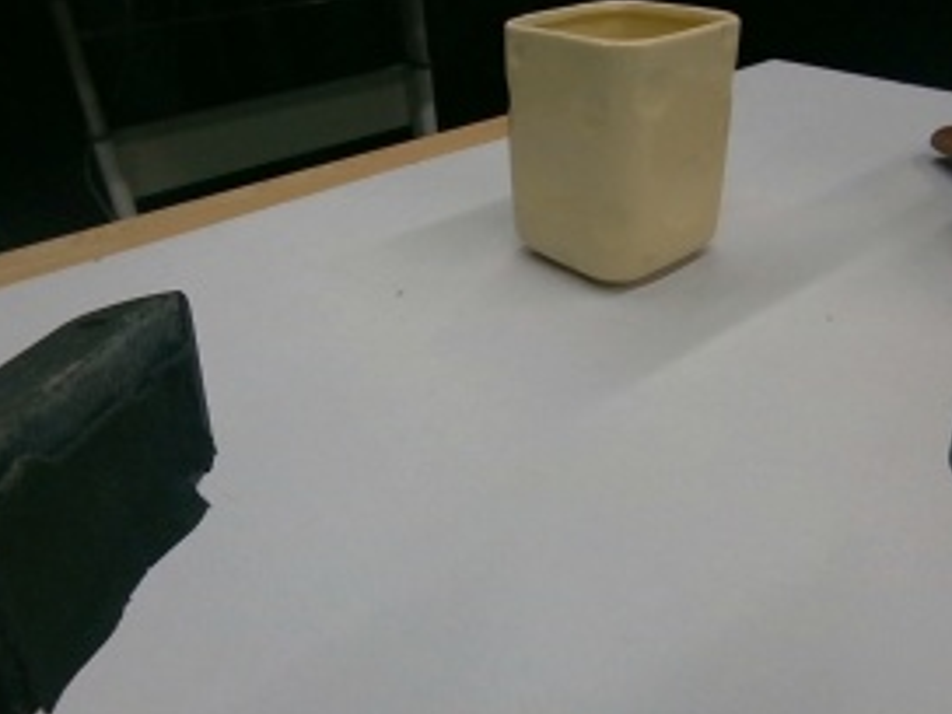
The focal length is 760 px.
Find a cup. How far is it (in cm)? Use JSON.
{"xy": [617, 61], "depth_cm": 29.3}
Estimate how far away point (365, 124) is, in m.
1.86
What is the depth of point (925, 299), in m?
0.34
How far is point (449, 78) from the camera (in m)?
2.09
